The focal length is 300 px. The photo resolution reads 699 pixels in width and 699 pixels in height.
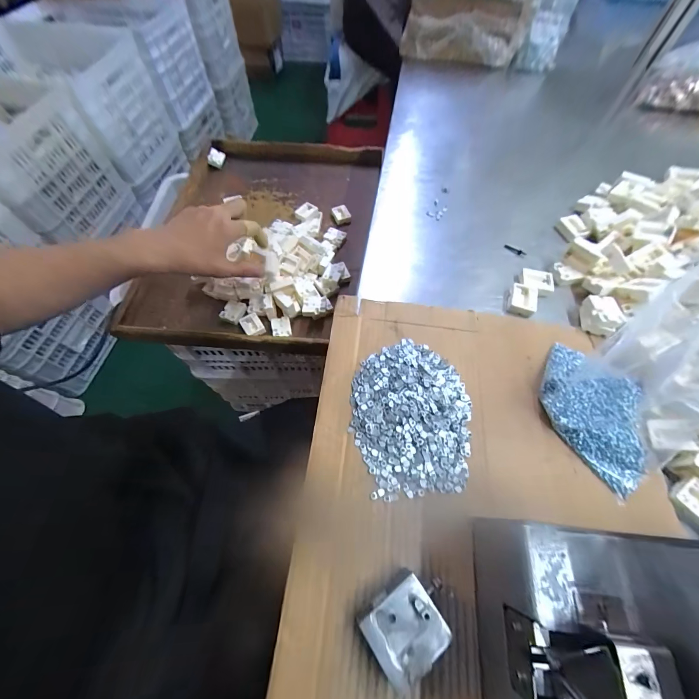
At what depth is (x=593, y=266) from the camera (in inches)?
14.63

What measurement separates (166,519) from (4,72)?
5.924 feet

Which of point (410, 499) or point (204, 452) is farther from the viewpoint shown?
point (204, 452)

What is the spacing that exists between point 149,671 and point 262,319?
1.330ft

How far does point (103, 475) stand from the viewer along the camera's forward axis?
13.31 inches

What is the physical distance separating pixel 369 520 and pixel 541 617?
123 mm

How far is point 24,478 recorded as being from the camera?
30.6 cm

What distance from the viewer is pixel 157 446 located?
0.361 metres

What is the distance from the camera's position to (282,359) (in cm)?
68.9

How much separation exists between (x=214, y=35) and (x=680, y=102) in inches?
88.59

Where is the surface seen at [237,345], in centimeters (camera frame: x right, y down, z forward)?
(-16.9, -0.6, 45.1)

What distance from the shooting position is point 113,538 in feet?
1.066

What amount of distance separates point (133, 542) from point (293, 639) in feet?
0.738

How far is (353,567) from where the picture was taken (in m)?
0.235

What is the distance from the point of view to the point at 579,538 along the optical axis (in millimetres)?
181

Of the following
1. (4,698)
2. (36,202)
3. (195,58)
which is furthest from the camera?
(195,58)

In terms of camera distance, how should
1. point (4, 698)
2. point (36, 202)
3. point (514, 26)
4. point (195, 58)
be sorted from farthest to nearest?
1. point (195, 58)
2. point (36, 202)
3. point (514, 26)
4. point (4, 698)

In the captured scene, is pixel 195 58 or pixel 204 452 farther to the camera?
pixel 195 58

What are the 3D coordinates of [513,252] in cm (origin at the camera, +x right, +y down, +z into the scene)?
(22.0, -12.9, 40.3)

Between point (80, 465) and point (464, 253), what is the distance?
52.7 centimetres

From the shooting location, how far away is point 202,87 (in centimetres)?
165.1

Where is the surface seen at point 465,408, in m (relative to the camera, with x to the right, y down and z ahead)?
(0.112, 0.057, 0.288)
